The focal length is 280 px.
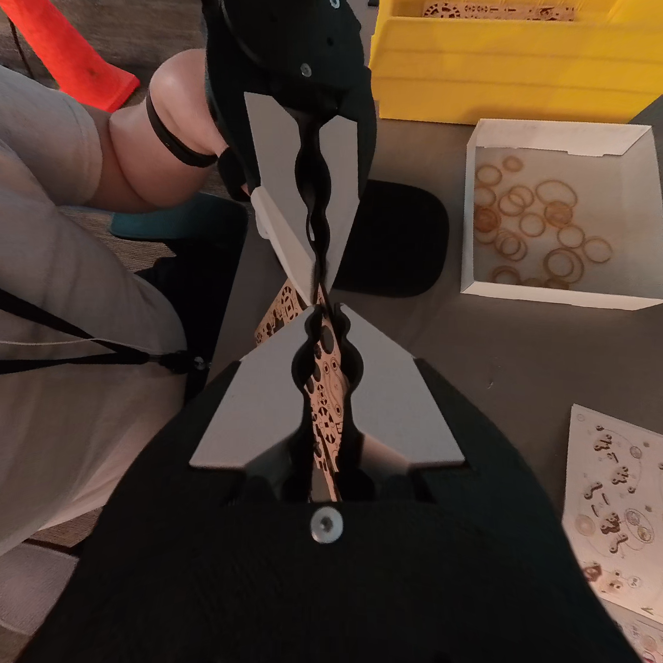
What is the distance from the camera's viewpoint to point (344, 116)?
0.15 metres

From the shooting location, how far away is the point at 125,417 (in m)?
0.32

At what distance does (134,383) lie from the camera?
1.063 feet

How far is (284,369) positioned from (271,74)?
0.457 feet

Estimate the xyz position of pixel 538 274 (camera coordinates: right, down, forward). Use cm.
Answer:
(21.7, -6.0, 29.1)

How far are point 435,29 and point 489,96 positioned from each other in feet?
0.30

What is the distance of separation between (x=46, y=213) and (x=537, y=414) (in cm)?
49.6

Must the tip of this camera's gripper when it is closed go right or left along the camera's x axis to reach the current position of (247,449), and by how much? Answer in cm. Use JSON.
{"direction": "left", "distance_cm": 1.9}

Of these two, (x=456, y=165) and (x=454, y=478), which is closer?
(x=454, y=478)

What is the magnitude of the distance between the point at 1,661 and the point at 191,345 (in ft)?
4.66

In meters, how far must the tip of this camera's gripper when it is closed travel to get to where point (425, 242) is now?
0.19

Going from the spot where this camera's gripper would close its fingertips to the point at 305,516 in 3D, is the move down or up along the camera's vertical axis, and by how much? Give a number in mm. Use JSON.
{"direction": "down", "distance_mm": 47}

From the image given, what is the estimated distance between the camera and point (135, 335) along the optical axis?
1.087ft

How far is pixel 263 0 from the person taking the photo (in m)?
0.12

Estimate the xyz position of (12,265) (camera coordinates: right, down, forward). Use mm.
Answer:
(-255, -53, 223)

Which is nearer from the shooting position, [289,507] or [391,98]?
[289,507]

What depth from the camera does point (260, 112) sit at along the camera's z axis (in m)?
0.13

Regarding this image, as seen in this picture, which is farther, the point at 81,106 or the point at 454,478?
the point at 81,106

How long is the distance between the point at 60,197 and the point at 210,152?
19.4 cm

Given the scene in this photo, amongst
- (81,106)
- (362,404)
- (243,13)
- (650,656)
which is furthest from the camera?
(81,106)

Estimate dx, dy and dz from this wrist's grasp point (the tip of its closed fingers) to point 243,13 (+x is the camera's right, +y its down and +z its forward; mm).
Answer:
(-37, -125, -32)

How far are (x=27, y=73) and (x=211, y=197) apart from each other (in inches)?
74.31

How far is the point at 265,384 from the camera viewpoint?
86 mm

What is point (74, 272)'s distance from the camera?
0.27 meters

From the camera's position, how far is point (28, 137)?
24.9 cm

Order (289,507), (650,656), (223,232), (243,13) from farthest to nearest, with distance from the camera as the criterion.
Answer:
(223,232) > (650,656) > (243,13) > (289,507)

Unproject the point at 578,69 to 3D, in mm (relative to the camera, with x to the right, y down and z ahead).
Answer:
(228, -242, 256)
